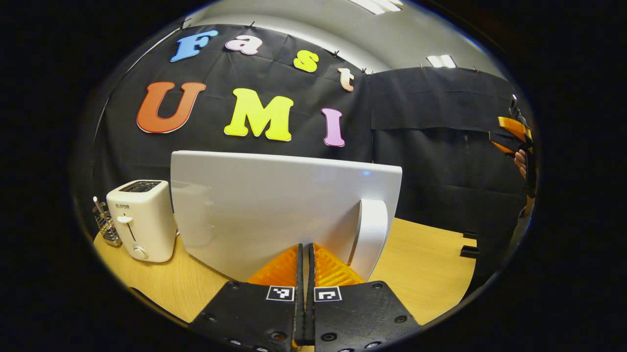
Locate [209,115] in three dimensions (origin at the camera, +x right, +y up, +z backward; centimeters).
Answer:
(-45.7, 32.8, -53.6)

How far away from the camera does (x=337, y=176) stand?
0.425 ft

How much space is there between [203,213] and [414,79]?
1.62 meters

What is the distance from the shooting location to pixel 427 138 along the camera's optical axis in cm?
90.9

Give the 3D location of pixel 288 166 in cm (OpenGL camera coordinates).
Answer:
(-1.9, 1.2, -13.0)

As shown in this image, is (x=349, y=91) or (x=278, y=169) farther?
(x=349, y=91)

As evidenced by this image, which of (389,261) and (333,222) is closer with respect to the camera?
(333,222)

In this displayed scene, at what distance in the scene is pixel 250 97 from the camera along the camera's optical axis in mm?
645

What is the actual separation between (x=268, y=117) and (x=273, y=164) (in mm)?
713

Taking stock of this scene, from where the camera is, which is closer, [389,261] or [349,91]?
[389,261]

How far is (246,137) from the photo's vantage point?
67.0 cm

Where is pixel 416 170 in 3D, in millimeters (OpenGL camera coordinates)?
(787, 72, -979)

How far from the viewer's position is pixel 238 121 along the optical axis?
2.075 ft

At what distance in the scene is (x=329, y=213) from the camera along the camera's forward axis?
0.14 meters

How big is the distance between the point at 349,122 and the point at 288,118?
1.675 feet

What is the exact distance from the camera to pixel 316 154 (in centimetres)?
92.2

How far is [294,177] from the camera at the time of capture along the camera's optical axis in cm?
13.1

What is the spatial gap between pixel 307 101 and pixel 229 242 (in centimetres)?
94.9

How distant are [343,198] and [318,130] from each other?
0.86m

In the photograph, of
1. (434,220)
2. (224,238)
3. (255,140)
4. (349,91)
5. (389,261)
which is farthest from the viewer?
(349,91)

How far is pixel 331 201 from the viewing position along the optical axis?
0.13 metres

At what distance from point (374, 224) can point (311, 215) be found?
0.184 feet

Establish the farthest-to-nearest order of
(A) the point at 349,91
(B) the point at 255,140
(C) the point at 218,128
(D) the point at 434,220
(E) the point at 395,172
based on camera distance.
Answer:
1. (A) the point at 349,91
2. (D) the point at 434,220
3. (B) the point at 255,140
4. (C) the point at 218,128
5. (E) the point at 395,172
